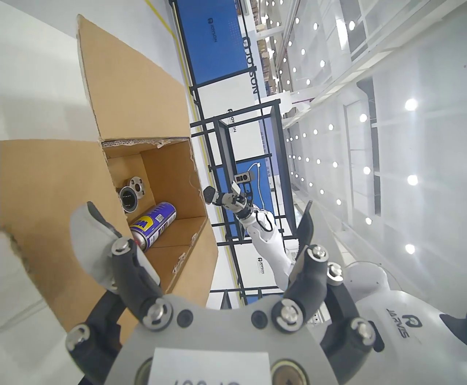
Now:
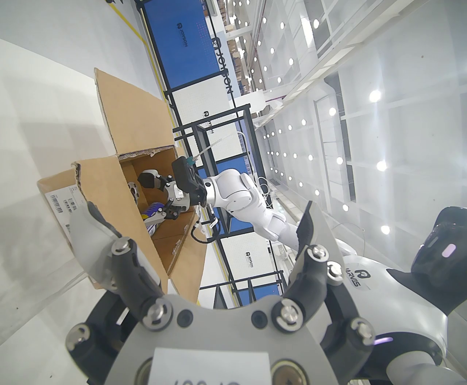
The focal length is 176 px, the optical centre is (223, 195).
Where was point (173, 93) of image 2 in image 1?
[199, 89]
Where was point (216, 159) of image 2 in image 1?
[236, 158]
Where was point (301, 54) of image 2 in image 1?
[334, 56]
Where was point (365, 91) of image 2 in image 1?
[400, 98]
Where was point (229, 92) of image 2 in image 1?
[255, 91]
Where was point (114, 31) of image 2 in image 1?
[143, 23]
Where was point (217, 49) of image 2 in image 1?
[247, 48]
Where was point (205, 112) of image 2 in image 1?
[229, 110]
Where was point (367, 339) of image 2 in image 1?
on the gripper
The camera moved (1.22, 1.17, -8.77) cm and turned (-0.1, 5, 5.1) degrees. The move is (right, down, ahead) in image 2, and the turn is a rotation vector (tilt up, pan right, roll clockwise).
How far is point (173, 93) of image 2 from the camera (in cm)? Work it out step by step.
In image 1: (199, 89)
Lens distortion: small
Corrected for the turn = (199, 89) rotated by (0.1, -5, -5.1) degrees = (174, 90)
Parallax in y = 90 - 93 = -3 px, too small to triangulate
Estimated depth: about 302.2 cm
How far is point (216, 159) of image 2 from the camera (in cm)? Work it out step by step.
In image 1: (236, 158)
Lens distortion: small
Corrected for the turn = (236, 158) rotated by (0.1, -5, -5.1) degrees = (217, 157)
Parallax in y = 157 - 159 = -2 px, too small to triangulate
Estimated depth: about 326.8 cm
